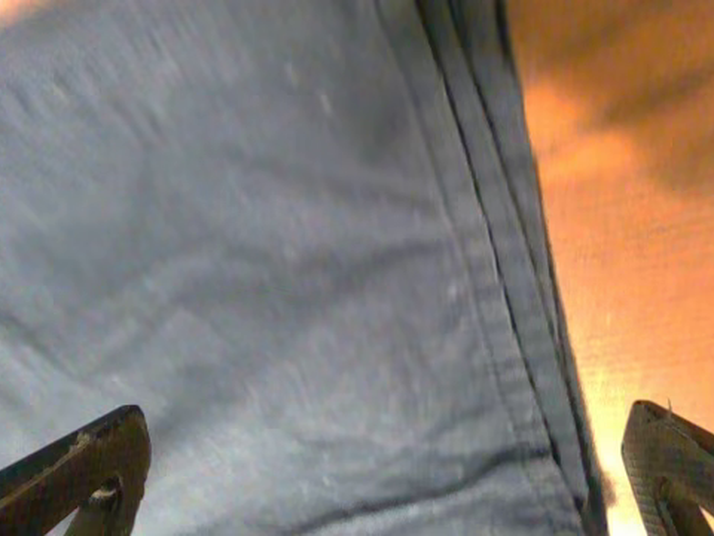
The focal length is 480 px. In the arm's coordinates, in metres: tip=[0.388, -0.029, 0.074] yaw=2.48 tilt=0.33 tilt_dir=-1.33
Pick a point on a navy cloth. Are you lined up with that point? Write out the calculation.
Navy cloth: pixel (229, 247)
Where the gripper would land: (444, 312)
Gap right in the picture ~ -0.087 m
Gap up in the picture ~ 0.019 m
Picture right, in the arm's axes = (cos(yaw), sin(yaw)) = (cos(2.48), sin(2.48)) = (-0.789, 0.614)
Picture up, in the arm's axes = (-sin(yaw), cos(yaw)) = (-0.614, -0.789)
Move = gap right * picture right + gap up * picture up = -0.087 * (-0.789, 0.614) + 0.019 * (-0.614, -0.789) = (0.057, -0.068) m
Goal = tip + move = (0.388, -0.029) + (0.057, -0.068) = (0.445, -0.097) m
Distance to move = sqrt(0.057**2 + (-0.068)**2) = 0.089 m
Lined up (within 0.02 m)? 0.089 >= 0.02, so no
